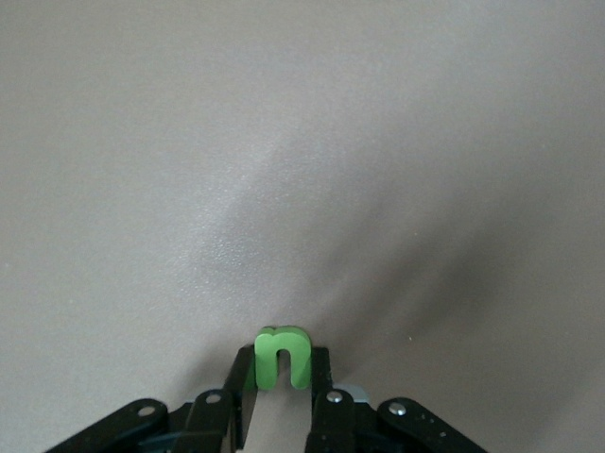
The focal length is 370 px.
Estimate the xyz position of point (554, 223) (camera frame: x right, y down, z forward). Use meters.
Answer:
(0.103, -0.003, 0.151)

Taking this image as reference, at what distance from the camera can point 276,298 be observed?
6.16 inches

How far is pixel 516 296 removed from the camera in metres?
0.15

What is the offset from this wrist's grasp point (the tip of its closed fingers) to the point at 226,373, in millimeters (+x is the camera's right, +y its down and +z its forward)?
(-24, 0, -6)

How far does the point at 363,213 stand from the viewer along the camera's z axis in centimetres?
15.4

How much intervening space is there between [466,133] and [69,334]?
192mm

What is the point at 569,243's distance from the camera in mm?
151

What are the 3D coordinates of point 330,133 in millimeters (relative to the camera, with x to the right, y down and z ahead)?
(10, -41, 154)

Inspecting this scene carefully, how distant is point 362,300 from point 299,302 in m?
0.03

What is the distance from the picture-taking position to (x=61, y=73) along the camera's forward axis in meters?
0.16

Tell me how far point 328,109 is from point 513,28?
0.272 ft

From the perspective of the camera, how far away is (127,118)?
0.516ft

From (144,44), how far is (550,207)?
18.5 cm

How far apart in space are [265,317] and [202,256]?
3.8cm

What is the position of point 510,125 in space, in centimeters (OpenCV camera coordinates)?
(8.5, -4.3, 15.0)

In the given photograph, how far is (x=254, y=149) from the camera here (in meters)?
0.15

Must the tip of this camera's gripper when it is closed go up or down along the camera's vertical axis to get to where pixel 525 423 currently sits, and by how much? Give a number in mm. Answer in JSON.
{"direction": "down", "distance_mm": 19}

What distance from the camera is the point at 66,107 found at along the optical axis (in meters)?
0.16

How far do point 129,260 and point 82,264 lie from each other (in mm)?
22

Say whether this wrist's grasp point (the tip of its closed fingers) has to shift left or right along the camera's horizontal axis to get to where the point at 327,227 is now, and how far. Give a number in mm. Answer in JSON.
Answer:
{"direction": "right", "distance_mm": 20}

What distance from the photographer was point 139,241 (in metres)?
0.16

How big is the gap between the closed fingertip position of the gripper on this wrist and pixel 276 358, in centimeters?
1.8
